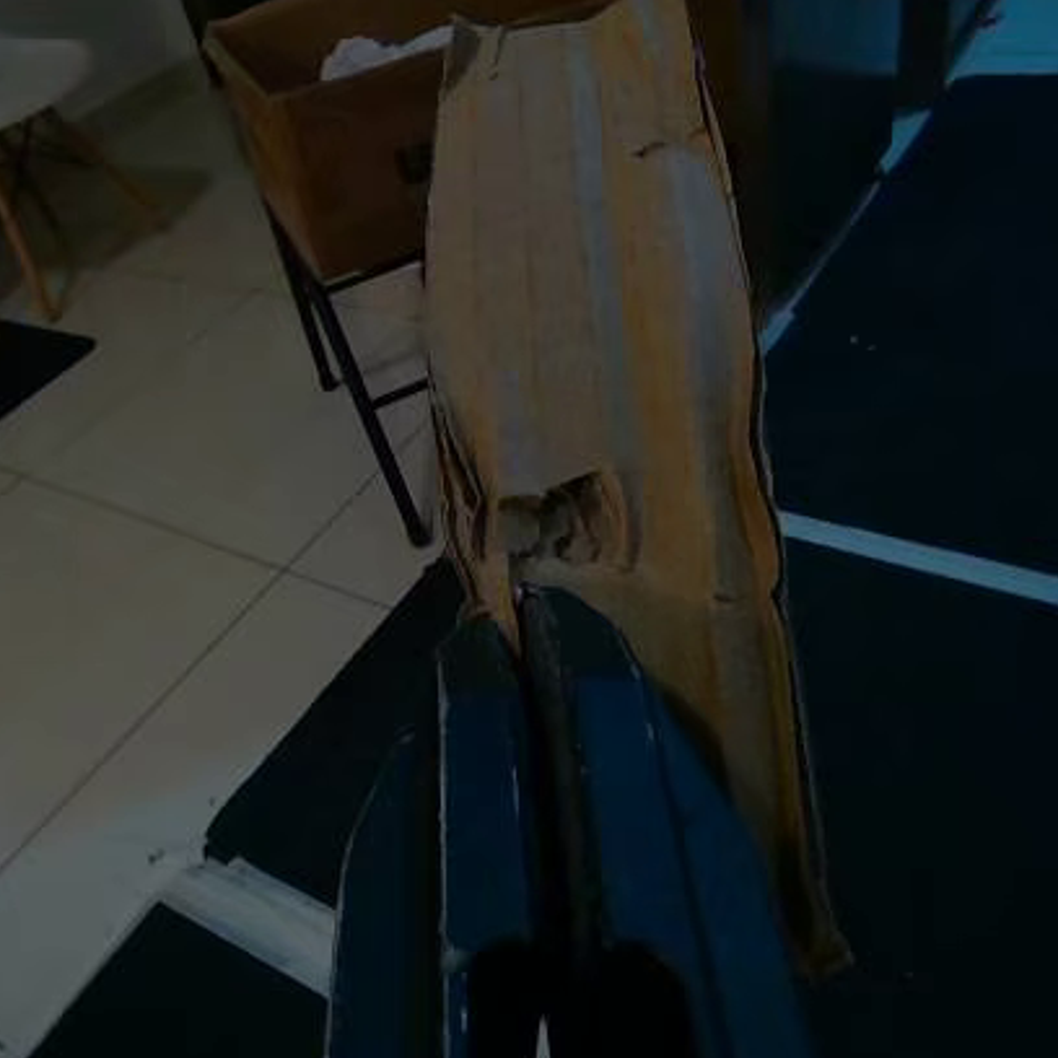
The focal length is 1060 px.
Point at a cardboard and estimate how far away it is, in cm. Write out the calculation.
Pixel: (595, 351)
Edge pixels: (447, 521), (766, 476)
Span in pixels = sqrt((766 - 447)^2 + (521 - 476)^2) = 322 px
Actual span ≈ 3.9 cm
Distance from the camera = focal length * actual span / span in pixels = 1060 * 3.9 / 322 = 12.8 cm
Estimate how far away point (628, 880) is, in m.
0.07
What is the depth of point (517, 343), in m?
0.13
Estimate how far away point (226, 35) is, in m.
1.08
